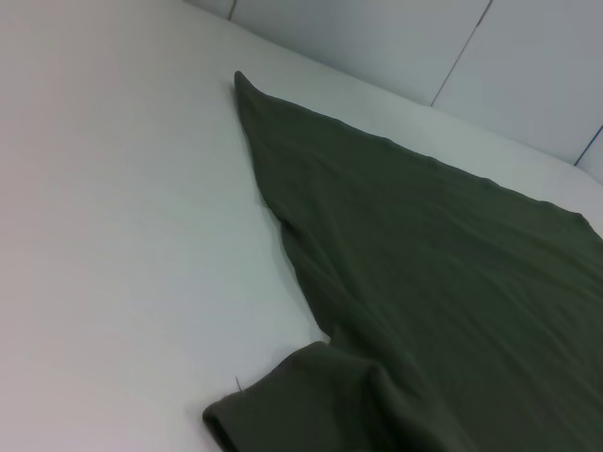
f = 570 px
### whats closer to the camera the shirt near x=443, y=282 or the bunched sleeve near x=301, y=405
the bunched sleeve

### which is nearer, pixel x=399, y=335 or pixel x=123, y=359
pixel x=123, y=359

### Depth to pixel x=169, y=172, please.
0.39 metres

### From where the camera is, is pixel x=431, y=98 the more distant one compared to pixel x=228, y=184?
yes

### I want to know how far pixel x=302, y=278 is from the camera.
0.35 metres

